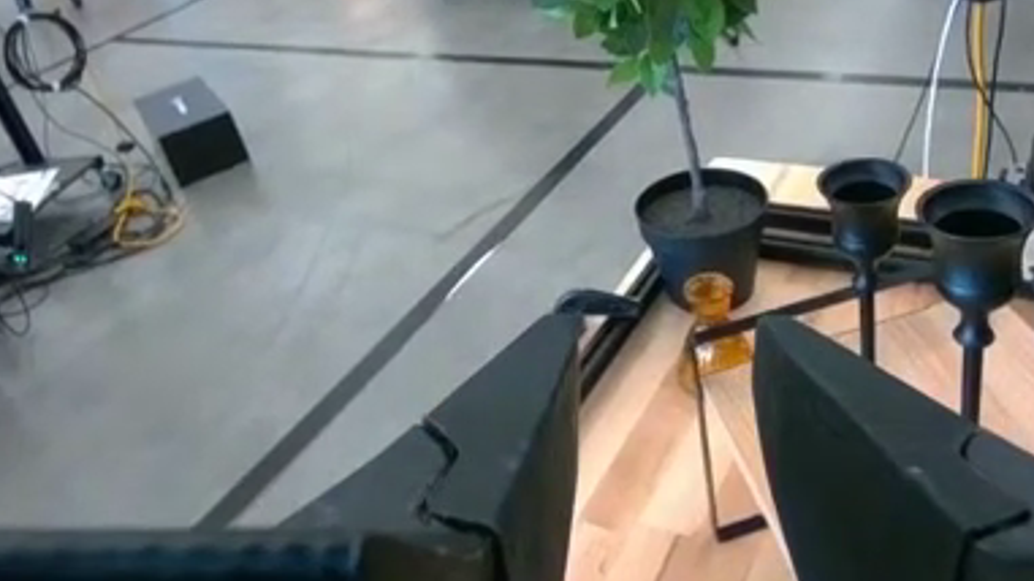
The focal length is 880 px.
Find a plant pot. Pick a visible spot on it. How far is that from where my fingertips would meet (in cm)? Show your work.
Where the fingertips would meet: pixel (670, 352), depth ~ 11.0 cm
Plant pot: pixel (709, 245), depth ~ 76.2 cm
Forward = object depth - fingertip depth = 76.2 - 11.0 = 65.2 cm
Right of the fingertips ~ 9.5 cm
Down from the fingertips ~ 2.2 cm
Total distance = sqrt(forward**2 + right**2 + down**2) = sqrt(65.2**2 + 9.5**2 + 2.2**2) = 65.9 cm
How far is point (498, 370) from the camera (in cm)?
8.8
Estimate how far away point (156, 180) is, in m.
3.304
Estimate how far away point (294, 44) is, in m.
4.412
